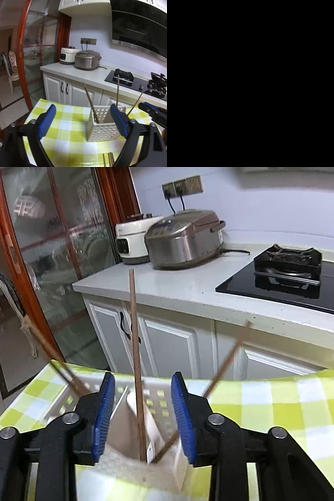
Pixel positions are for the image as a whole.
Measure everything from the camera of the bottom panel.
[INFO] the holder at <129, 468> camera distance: 8 inches
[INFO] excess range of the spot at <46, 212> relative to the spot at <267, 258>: 14 inches
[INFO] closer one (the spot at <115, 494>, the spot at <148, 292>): the spot at <115, 494>
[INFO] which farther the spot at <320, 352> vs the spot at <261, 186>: the spot at <261, 186>
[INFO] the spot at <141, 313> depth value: 29 inches
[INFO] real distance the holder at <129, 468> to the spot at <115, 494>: 4 inches
